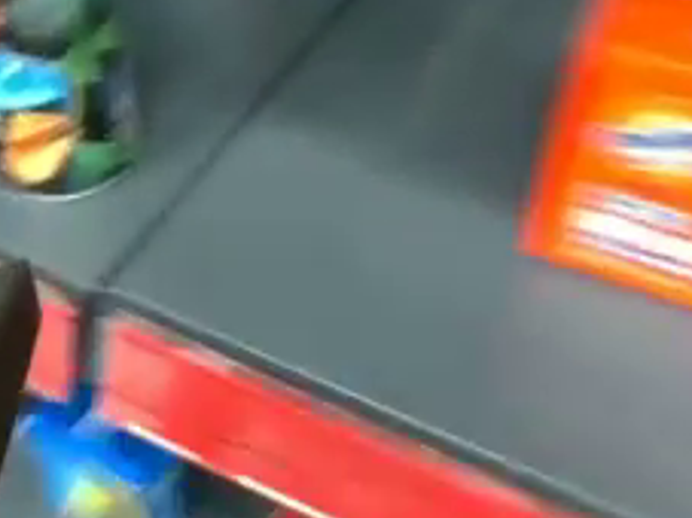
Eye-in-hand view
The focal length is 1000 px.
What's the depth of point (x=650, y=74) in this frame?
About 29.7 cm.

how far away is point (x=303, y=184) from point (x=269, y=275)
Somewhere around 4.8 cm.

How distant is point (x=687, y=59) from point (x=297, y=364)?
Looks like 15.6 cm.

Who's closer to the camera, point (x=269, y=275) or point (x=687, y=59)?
Point (x=687, y=59) is nearer.

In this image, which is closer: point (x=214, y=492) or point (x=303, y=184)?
Point (x=303, y=184) is closer to the camera.

